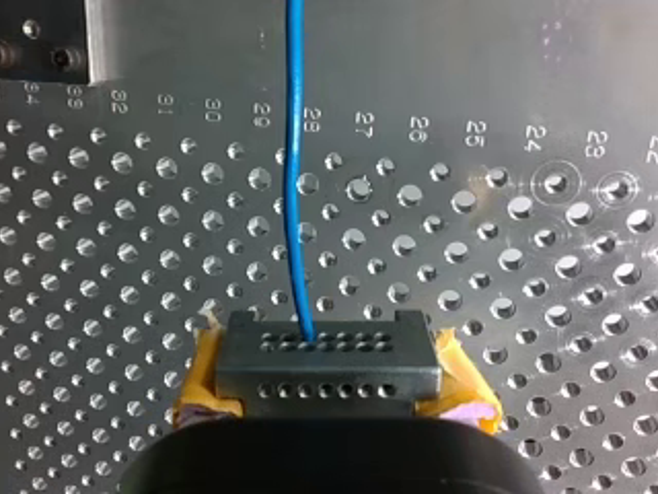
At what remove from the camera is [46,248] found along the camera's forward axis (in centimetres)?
27.9

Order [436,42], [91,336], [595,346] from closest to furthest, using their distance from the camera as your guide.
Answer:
[436,42], [595,346], [91,336]

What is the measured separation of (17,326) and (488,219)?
22.5cm

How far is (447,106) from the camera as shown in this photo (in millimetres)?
222

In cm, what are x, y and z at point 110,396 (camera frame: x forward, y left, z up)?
(29.7, 10.6, -7.2)

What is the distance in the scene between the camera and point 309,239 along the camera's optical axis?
0.249 metres

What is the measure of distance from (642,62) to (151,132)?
0.588 feet

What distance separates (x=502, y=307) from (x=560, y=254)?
1.16 inches

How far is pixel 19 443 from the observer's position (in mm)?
321

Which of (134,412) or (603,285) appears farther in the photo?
(134,412)

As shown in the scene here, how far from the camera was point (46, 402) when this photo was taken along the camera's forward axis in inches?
12.10

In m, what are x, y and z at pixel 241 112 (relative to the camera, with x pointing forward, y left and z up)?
(0.239, 0.034, 0.052)

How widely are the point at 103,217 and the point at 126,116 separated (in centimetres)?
4.6

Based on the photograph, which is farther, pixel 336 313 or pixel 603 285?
pixel 336 313

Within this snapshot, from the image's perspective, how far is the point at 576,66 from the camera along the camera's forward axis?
0.686ft

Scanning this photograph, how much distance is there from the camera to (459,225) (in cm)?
23.4

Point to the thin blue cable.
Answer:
(295, 206)

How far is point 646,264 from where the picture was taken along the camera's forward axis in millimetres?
224
